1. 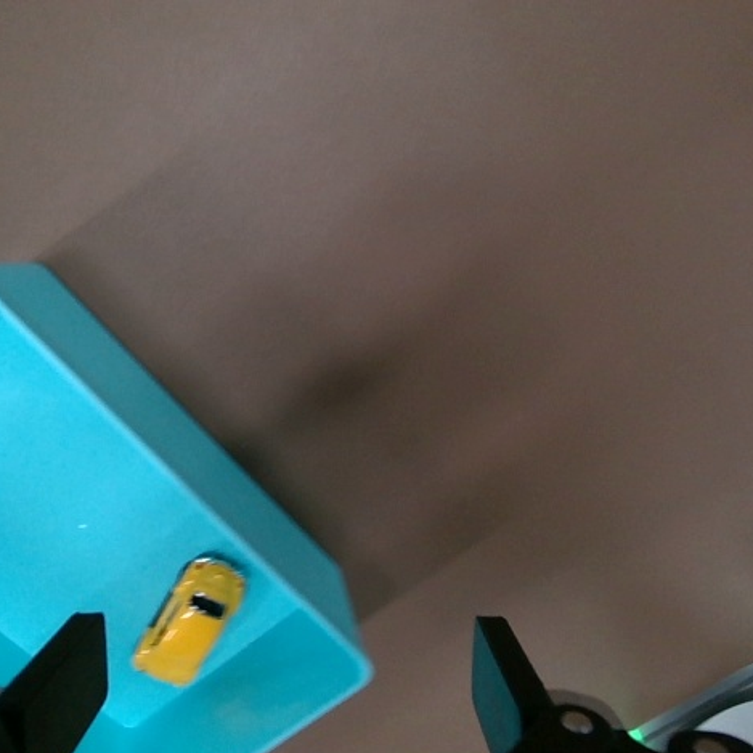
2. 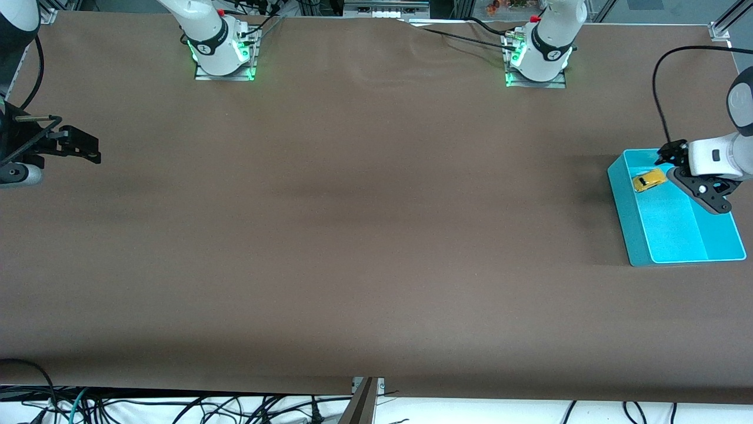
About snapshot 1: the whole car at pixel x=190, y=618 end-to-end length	96 mm.
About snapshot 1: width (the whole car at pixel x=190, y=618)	44 mm.
